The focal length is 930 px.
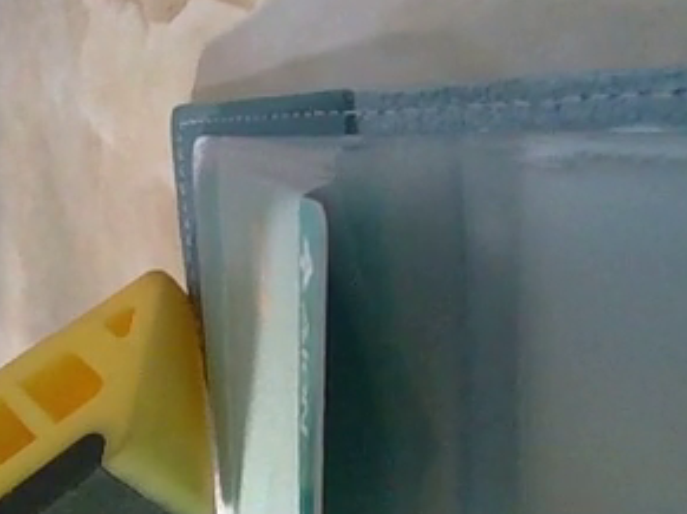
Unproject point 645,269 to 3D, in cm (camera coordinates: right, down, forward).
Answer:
(2.7, 0.1, 8.5)

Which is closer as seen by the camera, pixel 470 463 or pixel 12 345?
pixel 470 463

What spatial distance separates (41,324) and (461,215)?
16.3 cm

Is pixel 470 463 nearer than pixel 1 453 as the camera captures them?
Yes

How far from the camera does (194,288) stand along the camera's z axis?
0.15m

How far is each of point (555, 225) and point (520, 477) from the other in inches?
1.07

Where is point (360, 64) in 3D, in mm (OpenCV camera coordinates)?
(2, -25, 120)

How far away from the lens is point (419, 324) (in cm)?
10.8

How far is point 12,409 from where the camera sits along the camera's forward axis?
132mm

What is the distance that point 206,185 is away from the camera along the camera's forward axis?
14.4cm

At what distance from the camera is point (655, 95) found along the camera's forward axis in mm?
86

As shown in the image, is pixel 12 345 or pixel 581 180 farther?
pixel 12 345

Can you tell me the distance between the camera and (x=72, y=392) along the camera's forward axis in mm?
140

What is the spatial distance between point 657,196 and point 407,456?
1.82 inches

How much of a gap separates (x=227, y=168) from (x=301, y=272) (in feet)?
0.13

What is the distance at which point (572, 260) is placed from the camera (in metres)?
0.09

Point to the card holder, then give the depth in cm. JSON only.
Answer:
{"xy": [640, 361], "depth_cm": 8.6}

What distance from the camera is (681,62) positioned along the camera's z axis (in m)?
0.09
